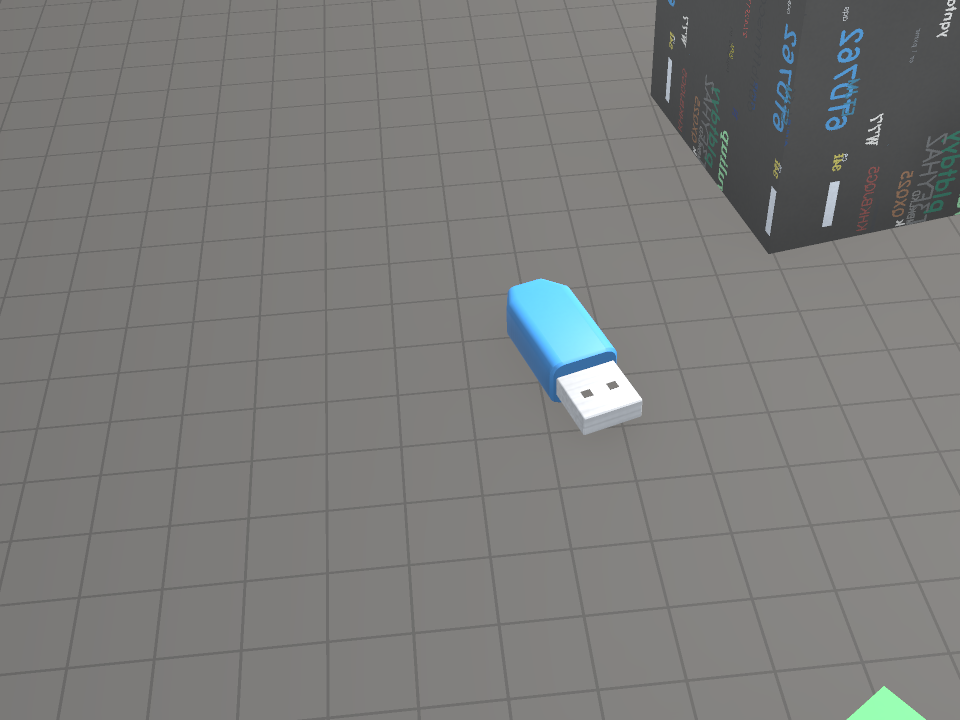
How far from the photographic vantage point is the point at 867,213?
0.881 ft

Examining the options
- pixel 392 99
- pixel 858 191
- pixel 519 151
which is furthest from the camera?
pixel 392 99

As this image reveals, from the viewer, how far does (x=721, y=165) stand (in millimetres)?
283

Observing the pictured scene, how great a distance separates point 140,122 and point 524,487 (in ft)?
0.522

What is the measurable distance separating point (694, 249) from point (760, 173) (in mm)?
21

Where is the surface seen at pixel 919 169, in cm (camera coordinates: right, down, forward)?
(9.3, -4.0, 26.4)

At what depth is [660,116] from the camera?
312 millimetres

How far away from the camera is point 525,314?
0.794ft

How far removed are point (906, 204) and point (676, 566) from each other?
0.109 metres

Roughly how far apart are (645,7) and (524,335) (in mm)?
154

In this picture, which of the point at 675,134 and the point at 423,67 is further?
the point at 423,67

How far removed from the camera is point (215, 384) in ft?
0.806

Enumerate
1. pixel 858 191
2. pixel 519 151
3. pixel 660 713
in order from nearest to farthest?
pixel 660 713
pixel 858 191
pixel 519 151

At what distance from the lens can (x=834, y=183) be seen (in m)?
0.260

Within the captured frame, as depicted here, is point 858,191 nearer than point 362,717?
No

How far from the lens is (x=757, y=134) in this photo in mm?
261

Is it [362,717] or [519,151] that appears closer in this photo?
[362,717]

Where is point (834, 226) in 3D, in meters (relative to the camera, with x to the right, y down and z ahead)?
(0.076, -0.029, 0.268)

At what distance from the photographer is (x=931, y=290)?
259 mm

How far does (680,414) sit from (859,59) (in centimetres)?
7.7

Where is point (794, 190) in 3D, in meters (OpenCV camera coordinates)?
(0.065, -0.035, 0.258)

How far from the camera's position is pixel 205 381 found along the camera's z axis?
0.246 m

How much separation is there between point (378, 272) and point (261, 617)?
0.091m
